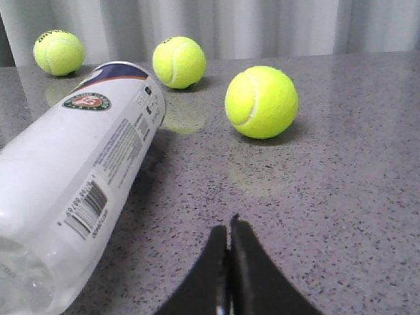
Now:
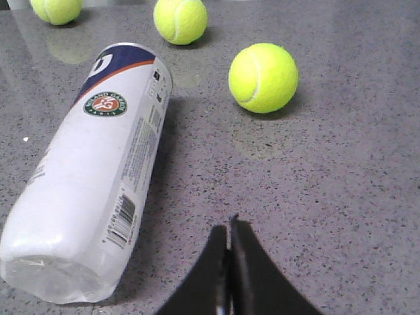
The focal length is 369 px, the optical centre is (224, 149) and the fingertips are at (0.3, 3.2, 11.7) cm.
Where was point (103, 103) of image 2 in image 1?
[84, 100]
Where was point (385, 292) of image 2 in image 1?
out of view
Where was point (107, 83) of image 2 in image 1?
[93, 87]
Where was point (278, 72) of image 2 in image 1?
[277, 90]
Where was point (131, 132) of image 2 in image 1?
[111, 127]
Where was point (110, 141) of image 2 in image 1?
[85, 129]
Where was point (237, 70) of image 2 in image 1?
[234, 89]
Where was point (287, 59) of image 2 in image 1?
[286, 80]
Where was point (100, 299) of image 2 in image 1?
out of view
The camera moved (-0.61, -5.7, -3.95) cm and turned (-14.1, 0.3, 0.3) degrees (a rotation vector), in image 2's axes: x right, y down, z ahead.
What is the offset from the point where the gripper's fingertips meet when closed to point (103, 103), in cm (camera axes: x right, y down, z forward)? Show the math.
Match in image 1: (84, 100)
Lens distortion: small
Without the rotation = (84, 100) rotated by (14.1, -0.3, -0.3) degrees = (72, 3)
Shift in y = 3 − 103 = -100 px
Pixels from centre = 3 − 149 = -146 px
Depth = (focal length × move down − pixels from centre × move ahead) / shift = (369 × (-5.7) − (-146) × (-3.95)) / (-100) = (-2103.3 − 576.7) / (-100) = -2680 / (-100) = 26.8 cm
Right of the camera = (x − centre x) × depth / focal length = (103 − 224) × 26.8 / 369 = -8.8 cm
Down from the camera = (y − centre y) × depth / focal length = (103 − 149) × 26.8 / 369 = -3.3 cm
From the fingertips = (right, down, depth) − fingertips = (-8.8, -3.3, 26.8) − (0.3, 3.2, 11.7) = (-9.1, -6.5, 15.1) cm
Between the fingers? no
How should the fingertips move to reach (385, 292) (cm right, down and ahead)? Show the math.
Match in image 1: out of view, so can't triangulate
Depth ≈ 23.2 cm
Right of the camera ≈ 10.0 cm
Down from the camera ≈ 8.9 cm
From the fingertips = (right, down, depth) − fingertips = (10.0, 8.9, 23.2) − (0.3, 3.2, 11.7) = (9.7, 5.7, 11.5) cm
Between the fingers? no
